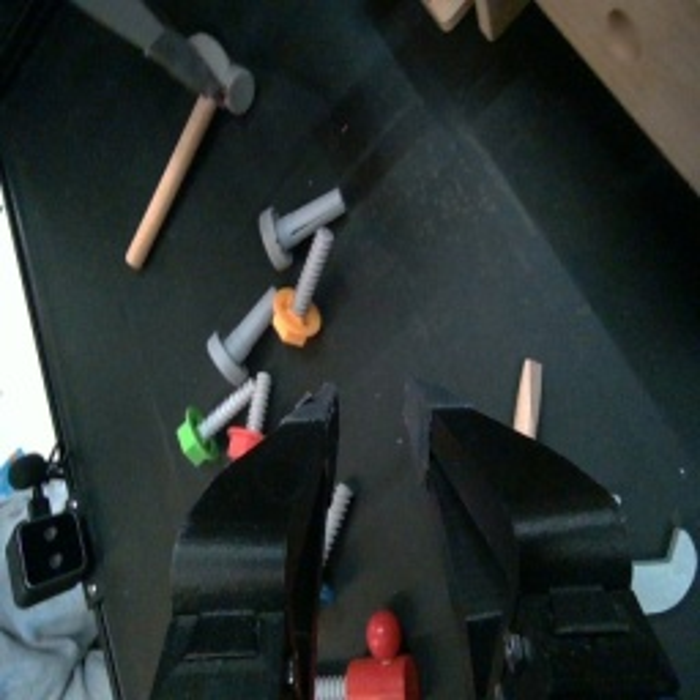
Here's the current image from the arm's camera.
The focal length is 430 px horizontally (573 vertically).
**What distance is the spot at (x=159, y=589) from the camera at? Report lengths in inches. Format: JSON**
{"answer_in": 12.7}

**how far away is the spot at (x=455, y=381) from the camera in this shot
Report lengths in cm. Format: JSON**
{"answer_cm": 24.8}

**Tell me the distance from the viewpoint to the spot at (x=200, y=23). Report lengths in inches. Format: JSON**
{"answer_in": 14.7}

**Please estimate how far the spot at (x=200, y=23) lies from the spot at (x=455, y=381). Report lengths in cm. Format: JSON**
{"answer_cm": 32.2}

